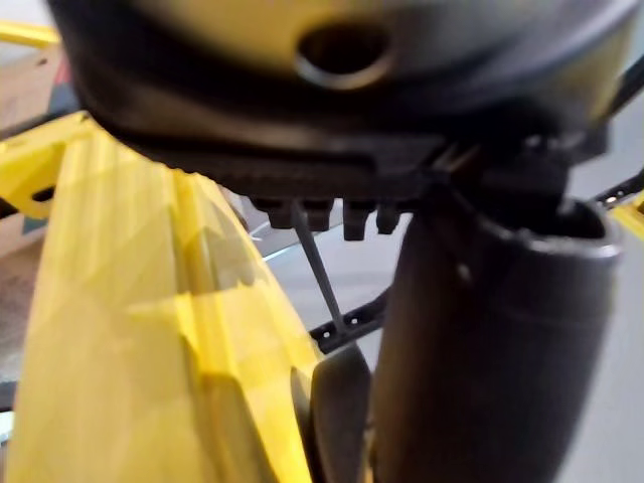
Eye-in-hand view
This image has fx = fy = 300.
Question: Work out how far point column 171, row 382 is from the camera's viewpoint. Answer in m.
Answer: 0.067

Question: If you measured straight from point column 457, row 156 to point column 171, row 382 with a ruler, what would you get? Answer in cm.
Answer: 7.4

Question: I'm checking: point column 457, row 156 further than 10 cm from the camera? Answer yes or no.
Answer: no

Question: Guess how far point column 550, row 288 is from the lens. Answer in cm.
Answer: 3.8

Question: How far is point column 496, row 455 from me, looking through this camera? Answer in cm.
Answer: 4.5

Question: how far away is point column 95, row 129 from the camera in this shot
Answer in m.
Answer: 0.137

